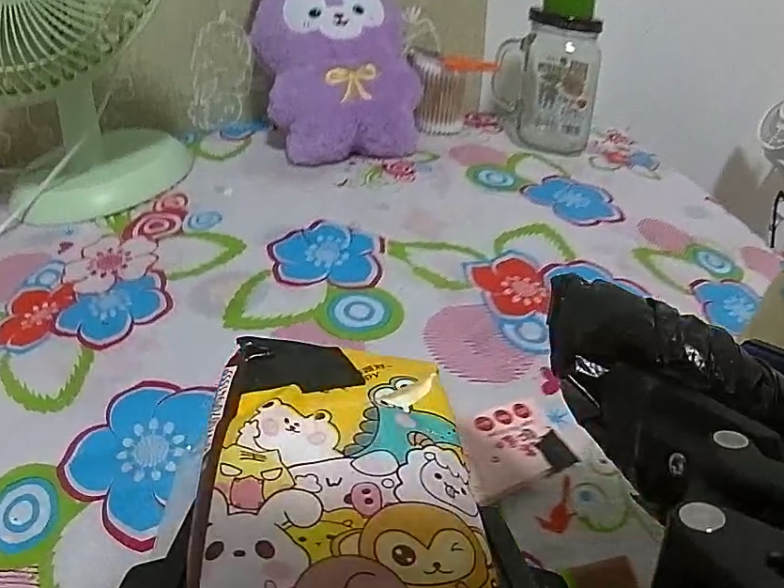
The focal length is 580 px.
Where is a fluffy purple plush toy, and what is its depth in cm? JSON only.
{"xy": [327, 33], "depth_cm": 43.4}
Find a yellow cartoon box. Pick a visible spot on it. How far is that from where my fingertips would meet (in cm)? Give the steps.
Where the fingertips would meet: pixel (340, 516), depth ~ 13.1 cm
Yellow cartoon box: pixel (343, 576), depth ~ 8.0 cm
Forward = object depth - fingertip depth = 8.0 - 13.1 = -5.1 cm
Right of the fingertips ~ 0.1 cm
Down from the fingertips ~ -0.4 cm
Total distance = sqrt(forward**2 + right**2 + down**2) = sqrt((-5.1)**2 + 0.1**2 + (-0.4)**2) = 5.1 cm
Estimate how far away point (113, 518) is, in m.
0.219
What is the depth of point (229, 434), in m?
0.103
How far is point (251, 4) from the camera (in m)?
0.492
